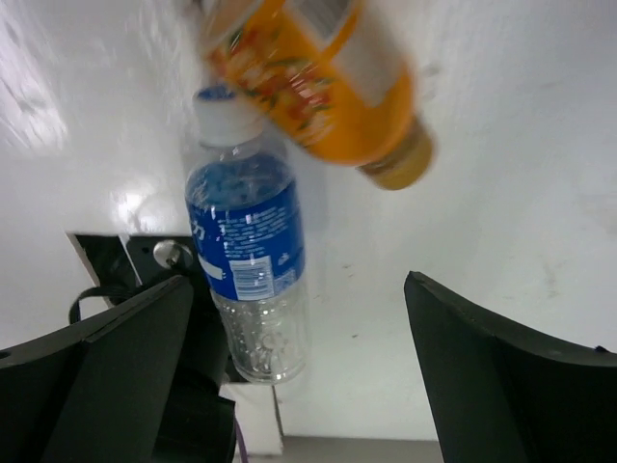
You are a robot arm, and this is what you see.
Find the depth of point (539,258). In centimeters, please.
27.8 cm.

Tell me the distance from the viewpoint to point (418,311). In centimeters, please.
13.3 cm.

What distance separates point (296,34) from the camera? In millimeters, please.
124 mm.

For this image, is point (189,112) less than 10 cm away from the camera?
No.

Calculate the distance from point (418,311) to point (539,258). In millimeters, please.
195 mm.

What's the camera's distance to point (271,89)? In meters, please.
0.140 m.

